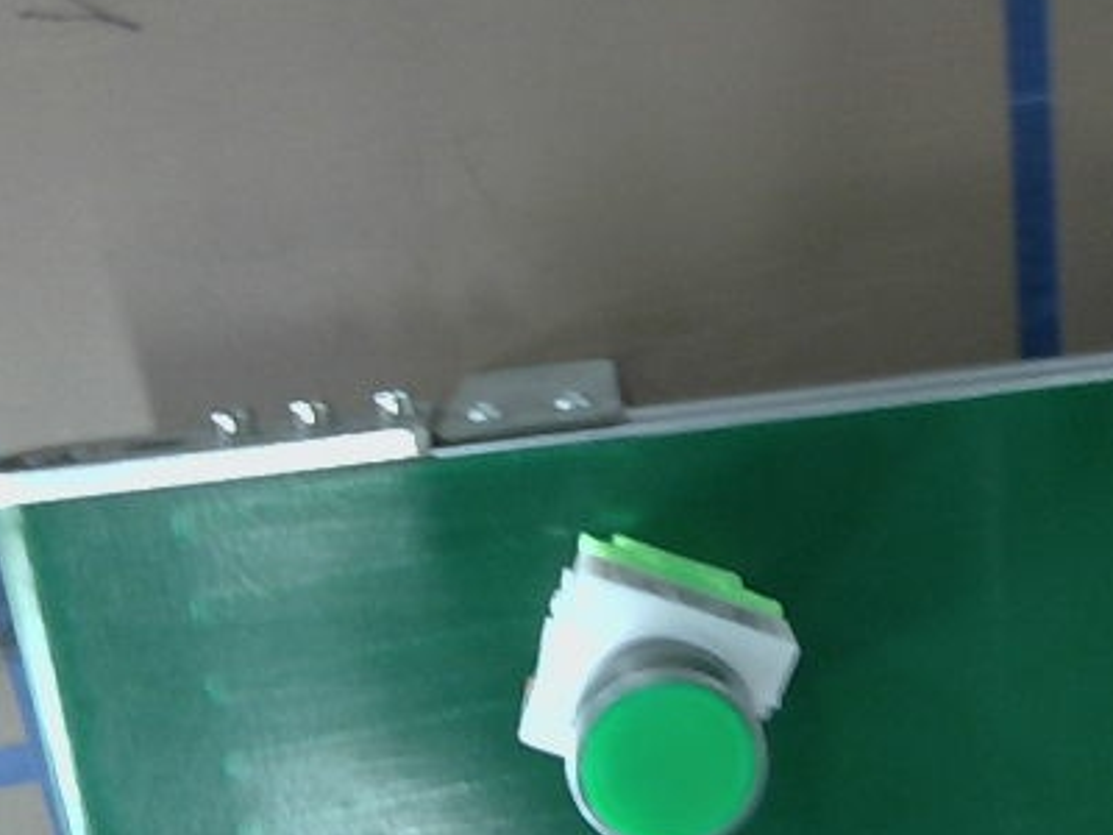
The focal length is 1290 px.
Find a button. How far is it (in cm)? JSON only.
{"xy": [660, 716], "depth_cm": 20.5}
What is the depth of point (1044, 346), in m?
0.298
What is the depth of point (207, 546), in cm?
22.7
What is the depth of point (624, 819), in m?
0.207
